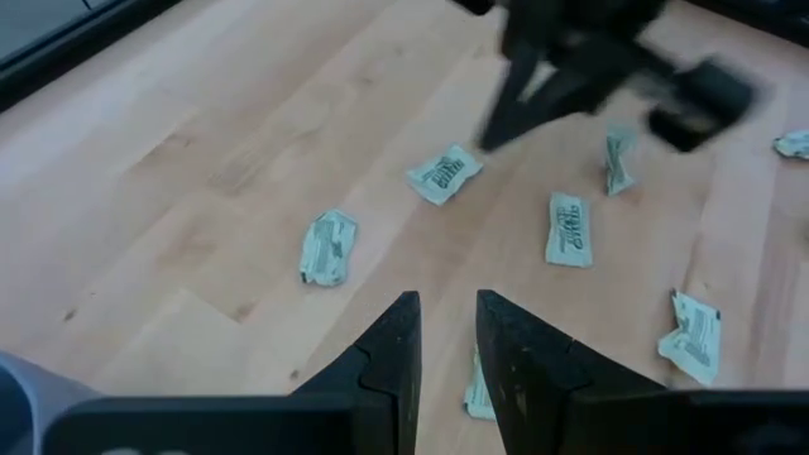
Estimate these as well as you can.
Not the length, the width: how wide is the sachet, in centimetres? No need to be exact. Number only.
3
